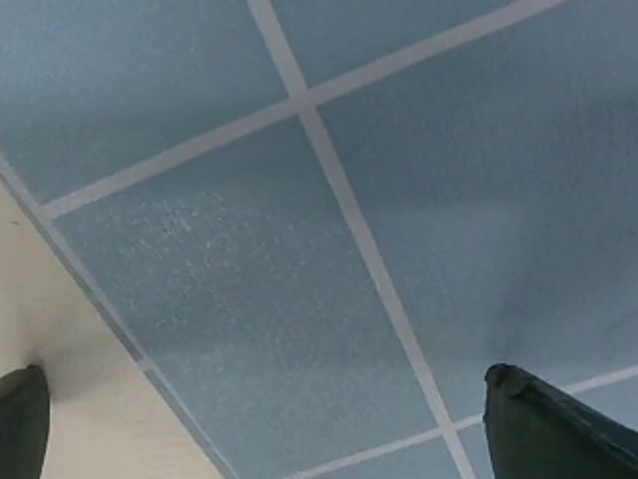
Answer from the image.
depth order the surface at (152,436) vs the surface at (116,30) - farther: The surface at (152,436).
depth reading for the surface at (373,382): 15.3 centimeters.
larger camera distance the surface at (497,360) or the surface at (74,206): The surface at (497,360).
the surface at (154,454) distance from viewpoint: 16.0 centimeters.
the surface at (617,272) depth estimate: 14.4 centimeters.
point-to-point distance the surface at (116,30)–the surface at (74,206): 3.0 centimeters.
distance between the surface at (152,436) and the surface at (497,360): 7.1 centimeters.
